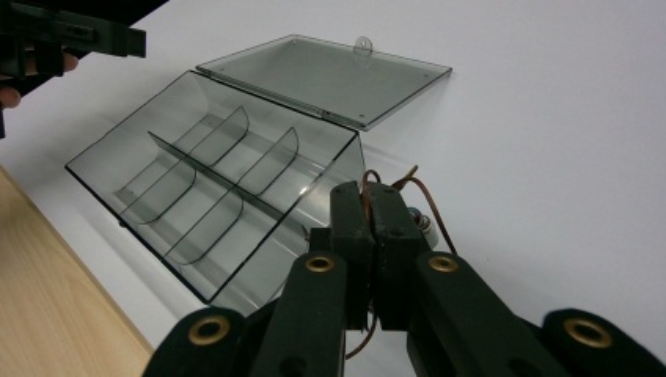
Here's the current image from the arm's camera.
I'm trying to tell which is farther from the camera, the spot at pixel (161, 299) or the spot at pixel (201, 57).
(A) the spot at pixel (161, 299)
(B) the spot at pixel (201, 57)

B

I need to know: is the spot at pixel (32, 57) nearer the camera than the spot at pixel (79, 346) is?
(A) No
(B) Yes

A

The spot at pixel (128, 226) — depth?
(A) 312mm
(B) 196mm
(C) 123mm
(D) 498mm

B

